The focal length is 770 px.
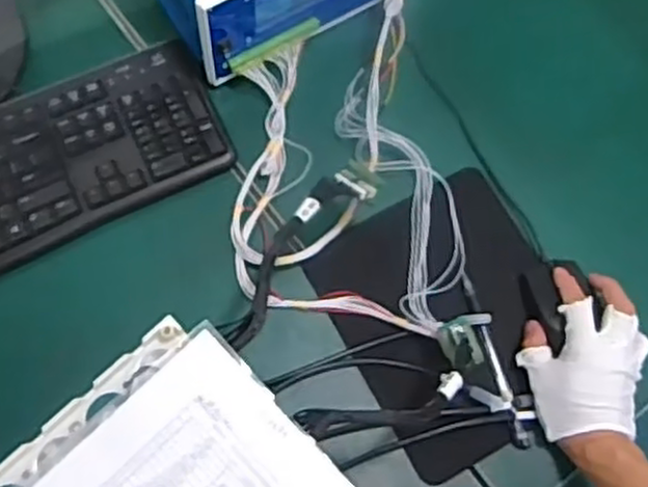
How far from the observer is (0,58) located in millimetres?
770

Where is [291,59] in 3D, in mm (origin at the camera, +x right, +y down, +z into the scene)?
(-32, -183, 757)

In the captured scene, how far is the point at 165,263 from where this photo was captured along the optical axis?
2.391 feet

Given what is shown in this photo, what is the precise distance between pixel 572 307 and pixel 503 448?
0.136 meters

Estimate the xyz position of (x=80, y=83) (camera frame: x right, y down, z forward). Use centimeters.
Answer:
(-23.7, -15.7, 74.3)

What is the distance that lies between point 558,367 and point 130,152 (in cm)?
43.0

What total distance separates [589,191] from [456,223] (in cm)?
21.5

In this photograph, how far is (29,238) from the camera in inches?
27.65

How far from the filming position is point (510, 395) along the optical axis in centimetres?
68.5

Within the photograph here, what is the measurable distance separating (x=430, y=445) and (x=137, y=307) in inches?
11.54

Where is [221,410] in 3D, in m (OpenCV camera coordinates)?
(-0.068, 0.110, 0.519)

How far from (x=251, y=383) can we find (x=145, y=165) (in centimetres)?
28.7

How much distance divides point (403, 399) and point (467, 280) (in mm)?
125

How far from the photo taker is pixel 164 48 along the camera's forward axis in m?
0.749

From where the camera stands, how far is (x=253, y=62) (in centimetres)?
74.9

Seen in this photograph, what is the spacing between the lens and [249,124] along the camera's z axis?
0.750m

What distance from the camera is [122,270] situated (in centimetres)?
72.9

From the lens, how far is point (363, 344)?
700mm
